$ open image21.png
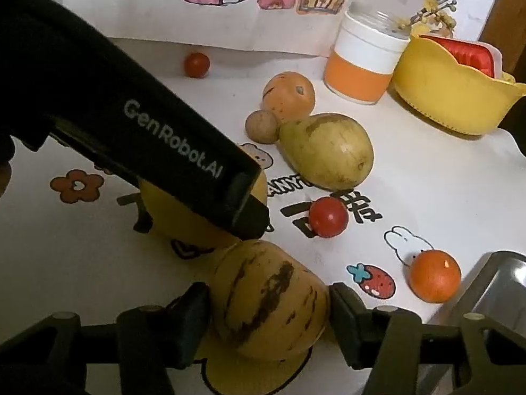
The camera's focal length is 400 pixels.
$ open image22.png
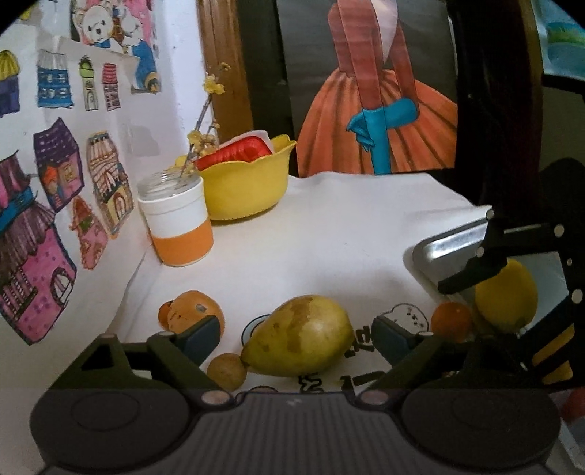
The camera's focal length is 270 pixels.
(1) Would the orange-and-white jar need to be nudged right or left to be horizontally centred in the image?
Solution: right
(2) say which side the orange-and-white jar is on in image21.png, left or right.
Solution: right
